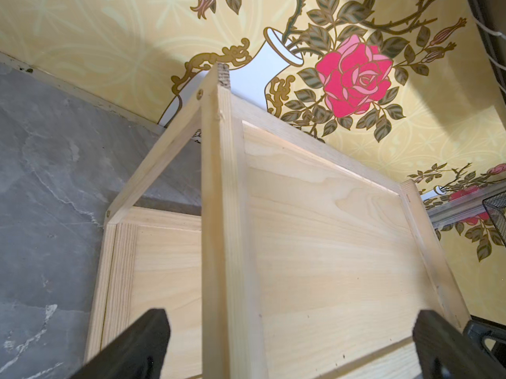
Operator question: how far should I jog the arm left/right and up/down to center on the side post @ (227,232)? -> Left by 2.9 centimetres / up by 0.7 centimetres
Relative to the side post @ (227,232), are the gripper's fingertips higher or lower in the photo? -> Lower
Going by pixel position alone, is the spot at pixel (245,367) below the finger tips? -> Yes
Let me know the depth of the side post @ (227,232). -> Approx. 12.8 centimetres
